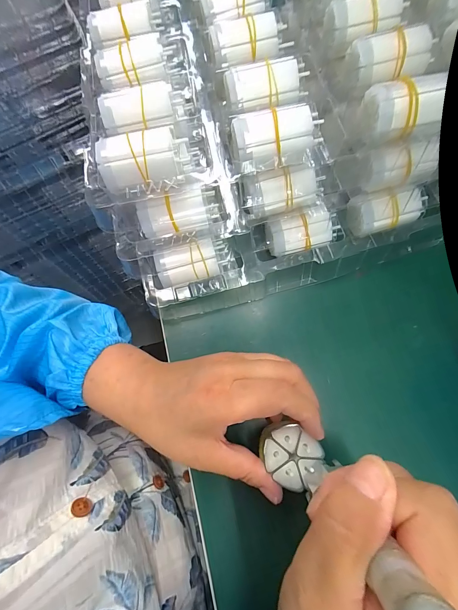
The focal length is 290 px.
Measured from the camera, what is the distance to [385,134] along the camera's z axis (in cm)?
22.0

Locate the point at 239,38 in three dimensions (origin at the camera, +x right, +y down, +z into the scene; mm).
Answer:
(8, -220, 243)

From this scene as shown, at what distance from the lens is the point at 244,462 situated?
0.631 feet

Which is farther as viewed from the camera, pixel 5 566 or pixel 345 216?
pixel 345 216

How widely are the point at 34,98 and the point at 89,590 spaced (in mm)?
486

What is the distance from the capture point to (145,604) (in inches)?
7.24

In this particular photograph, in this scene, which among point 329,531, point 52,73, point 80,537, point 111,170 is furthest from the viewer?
point 52,73

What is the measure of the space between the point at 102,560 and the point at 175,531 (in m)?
0.10

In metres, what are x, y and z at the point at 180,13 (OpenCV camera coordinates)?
(-0.048, -0.292, 0.295)

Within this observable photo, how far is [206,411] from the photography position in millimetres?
175

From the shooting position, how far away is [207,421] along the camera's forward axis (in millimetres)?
176

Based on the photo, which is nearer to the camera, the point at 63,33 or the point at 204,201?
the point at 204,201

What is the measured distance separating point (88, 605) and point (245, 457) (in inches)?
4.20

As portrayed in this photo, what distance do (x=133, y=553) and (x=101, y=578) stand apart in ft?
0.11

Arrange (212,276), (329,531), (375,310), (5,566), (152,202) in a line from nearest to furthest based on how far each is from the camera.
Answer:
(329,531) → (5,566) → (152,202) → (212,276) → (375,310)

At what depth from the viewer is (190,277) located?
0.27 meters

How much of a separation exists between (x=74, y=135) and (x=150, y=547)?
0.50 metres

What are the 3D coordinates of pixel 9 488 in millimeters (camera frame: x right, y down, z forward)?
(-128, 107, 172)

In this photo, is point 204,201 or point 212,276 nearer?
point 204,201

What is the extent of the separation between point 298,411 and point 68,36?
45.4cm

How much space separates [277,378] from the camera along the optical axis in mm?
194

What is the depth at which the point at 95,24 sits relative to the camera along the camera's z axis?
268 mm

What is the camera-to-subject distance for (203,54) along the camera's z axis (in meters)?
0.26
